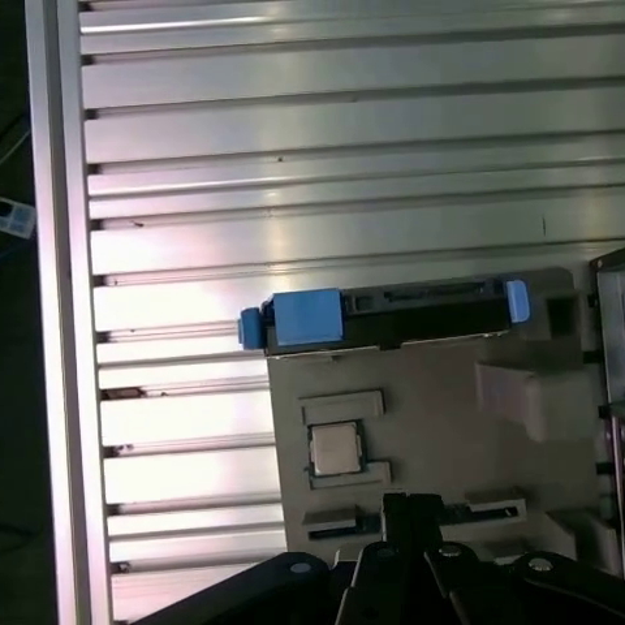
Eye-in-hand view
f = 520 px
1. How wide does the hand have to open to take the square metal processor chip?
1: 0.02 m
2: 0.08 m
3: 0.05 m
4: 0.03 m
4
2. Depth reading at the square metal processor chip?
1: 0.34 m
2: 0.08 m
3: 0.72 m
4: 0.16 m
1
